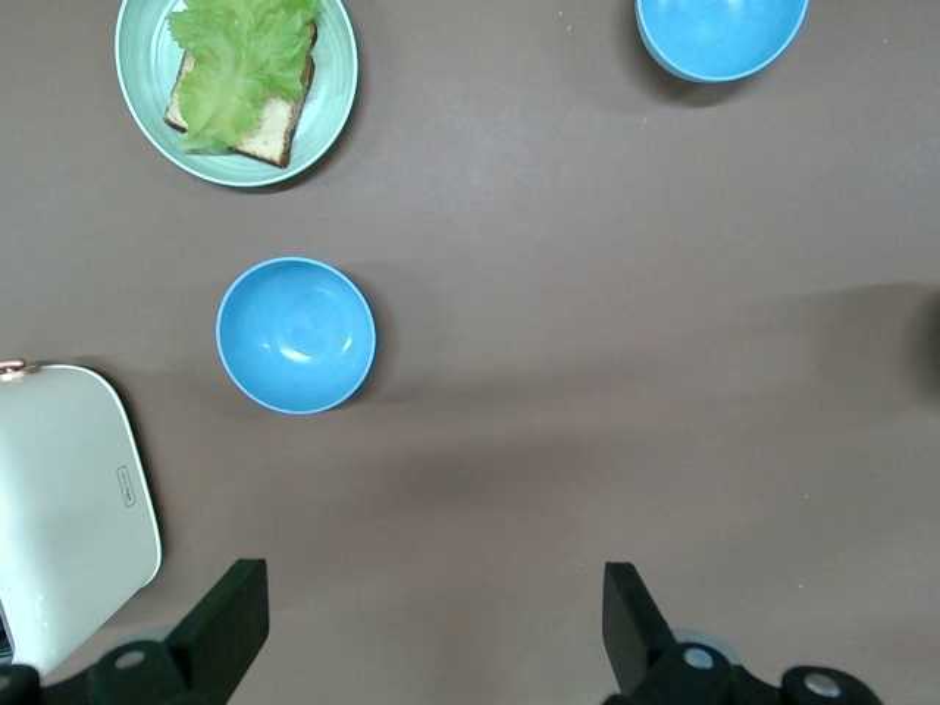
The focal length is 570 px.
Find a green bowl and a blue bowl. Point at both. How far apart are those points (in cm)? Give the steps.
Green bowl: pixel (149, 58), depth ≈ 47.9 cm
Blue bowl: pixel (295, 326), depth ≈ 51.7 cm
Difference across the image ≈ 25.3 cm
Depth difference = 51.7 − 47.9 = 3.8 cm
Distance = √(difference across the image² + depth difference²) = √(25.3² + 3.8²) = 25.6 cm
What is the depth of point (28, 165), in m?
0.505
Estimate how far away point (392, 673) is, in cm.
60.0
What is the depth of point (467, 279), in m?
0.525
